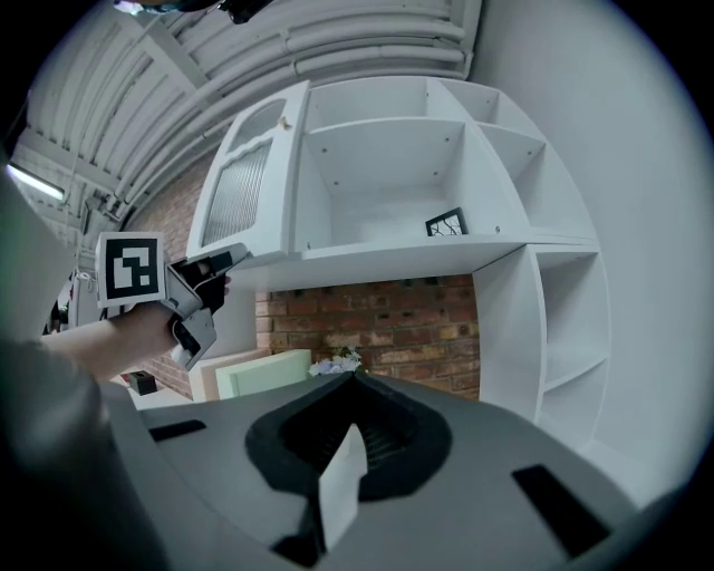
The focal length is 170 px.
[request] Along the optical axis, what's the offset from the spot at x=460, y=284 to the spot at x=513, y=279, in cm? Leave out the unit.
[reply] -24.0
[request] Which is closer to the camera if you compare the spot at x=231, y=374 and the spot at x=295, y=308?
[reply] spot at x=231, y=374
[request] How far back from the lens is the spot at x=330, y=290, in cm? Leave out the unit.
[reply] 55.3
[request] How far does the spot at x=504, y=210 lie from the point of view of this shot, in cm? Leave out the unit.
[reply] 24.7
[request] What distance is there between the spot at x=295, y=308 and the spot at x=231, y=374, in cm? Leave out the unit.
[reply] 34.5
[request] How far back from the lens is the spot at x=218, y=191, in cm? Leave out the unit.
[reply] 31.0
